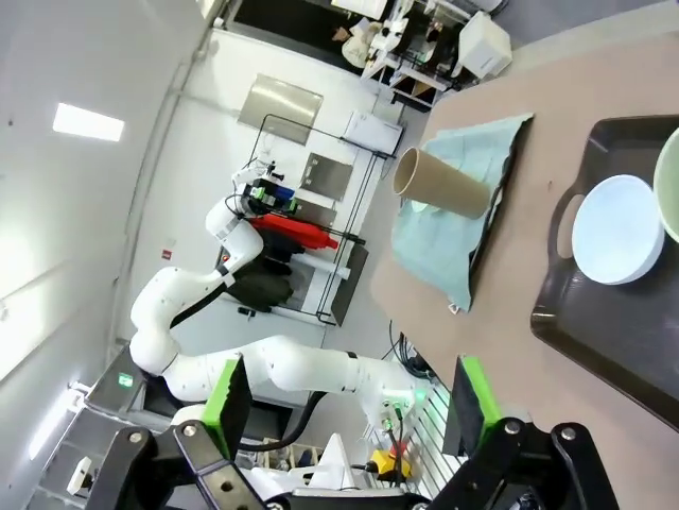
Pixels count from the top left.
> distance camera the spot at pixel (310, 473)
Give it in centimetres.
About 112.9 centimetres from the camera.
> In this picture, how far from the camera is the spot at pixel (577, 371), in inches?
Depth: 14.5 inches.
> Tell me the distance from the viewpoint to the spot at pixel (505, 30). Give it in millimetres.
Looks like 2374 millimetres.
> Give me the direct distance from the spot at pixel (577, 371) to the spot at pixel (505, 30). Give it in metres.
They're about 2.929 metres apart.
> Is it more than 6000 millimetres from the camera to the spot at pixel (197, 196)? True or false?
False
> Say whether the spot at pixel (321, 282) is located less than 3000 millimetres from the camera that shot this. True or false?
False
